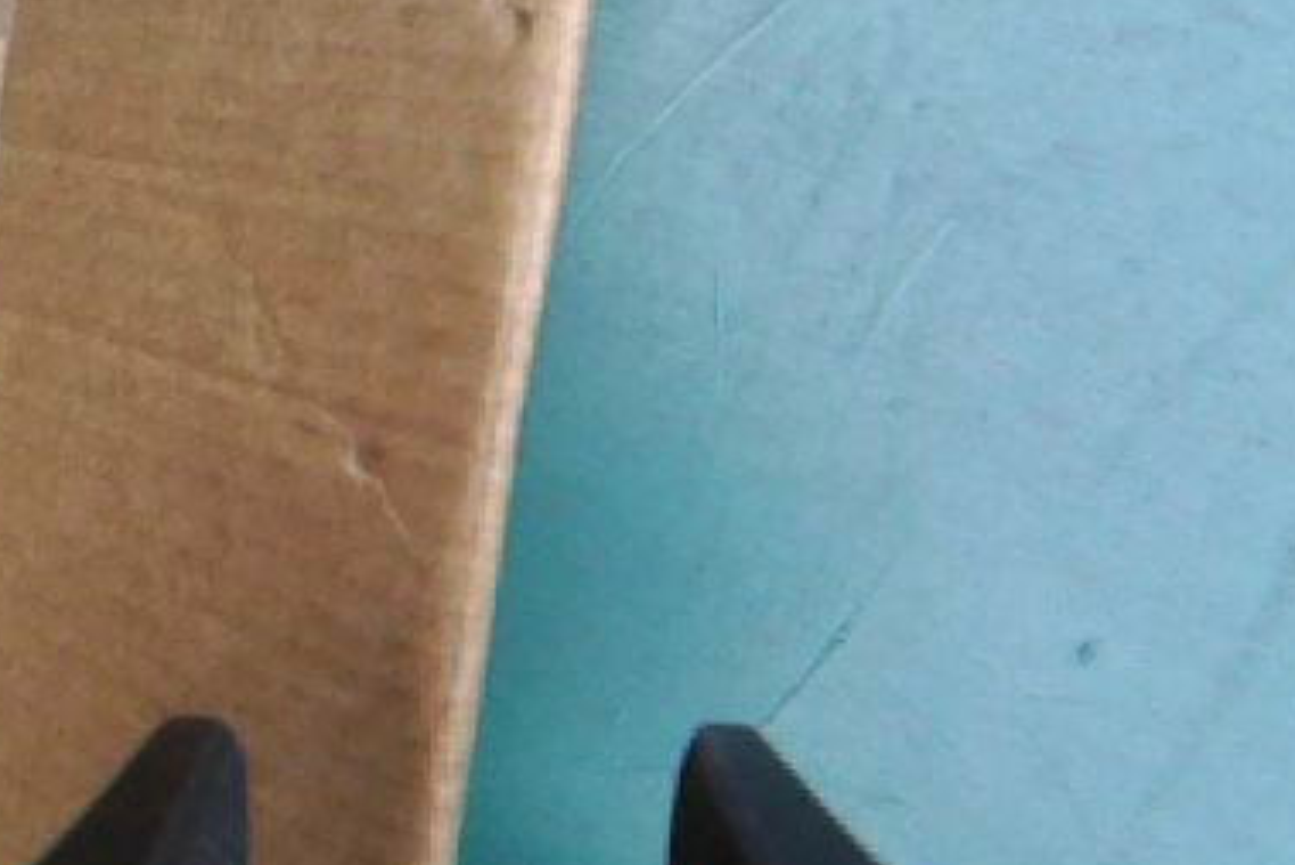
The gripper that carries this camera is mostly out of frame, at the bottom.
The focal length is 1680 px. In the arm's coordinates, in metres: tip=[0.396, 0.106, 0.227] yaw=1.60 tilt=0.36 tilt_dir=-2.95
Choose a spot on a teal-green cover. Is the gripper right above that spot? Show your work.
Teal-green cover: pixel (1057, 275)
Where the gripper would land: (468, 759)
Offset right in the picture: about 0.085 m
Offset up in the picture: about 0.052 m
Picture right, in the arm's axes = (cos(yaw), sin(yaw)) = (cos(1.60), sin(1.60)) = (-0.029, 1.000)
Picture up, in the arm's axes = (-sin(yaw), cos(yaw)) = (-1.000, -0.029)
Move = offset right * picture right + offset up * picture up = 0.085 * (-0.029, 1.000) + 0.052 * (-1.000, -0.029) = (-0.054, 0.083) m
New position = tip + move = (0.396, 0.106) + (-0.054, 0.083) = (0.342, 0.189) m
Length of the move = sqrt((-0.054)^2 + 0.083^2) = 0.099 m
Lined up (within 0.02 m)? 0.099 >= 0.02, so no
